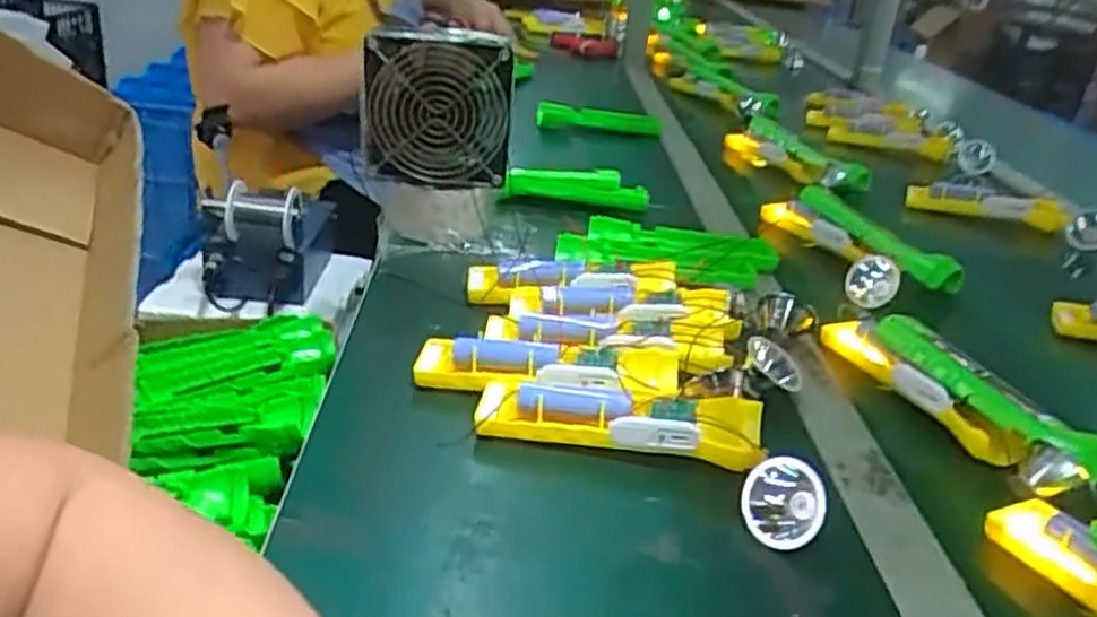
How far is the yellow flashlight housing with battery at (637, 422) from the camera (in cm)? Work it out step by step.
Edge pixels: (479, 398), (760, 437)
Real span ≈ 16.5 cm
Apparent span = √((760 - 479)² + (437 - 398)²) = 284 px
Focal length ≈ 850 px
Distance = focal length × real span / apparent span = 850 × 16.5 / 284 = 49.4 cm
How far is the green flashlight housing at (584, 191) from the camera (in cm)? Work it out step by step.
Edge pixels: (506, 177), (649, 193)
Real span ≈ 14.3 cm
Apparent span = √((649 - 506)² + (193 - 177)²) = 144 px
Distance = focal length × real span / apparent span = 850 × 14.3 / 144 = 84.4 cm
